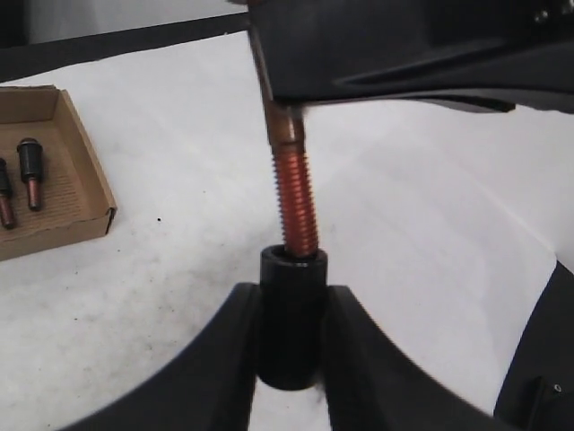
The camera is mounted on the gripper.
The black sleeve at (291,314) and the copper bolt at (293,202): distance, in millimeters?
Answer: They're about 28 mm apart.
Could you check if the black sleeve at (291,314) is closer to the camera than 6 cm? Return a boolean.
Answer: false
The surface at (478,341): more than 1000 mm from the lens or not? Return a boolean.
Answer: false
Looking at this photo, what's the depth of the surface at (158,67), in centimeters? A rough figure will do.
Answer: Roughly 58 cm.
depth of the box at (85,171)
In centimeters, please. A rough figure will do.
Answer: Somewhere near 41 cm.
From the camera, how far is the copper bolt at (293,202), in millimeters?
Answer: Estimated at 110 mm.
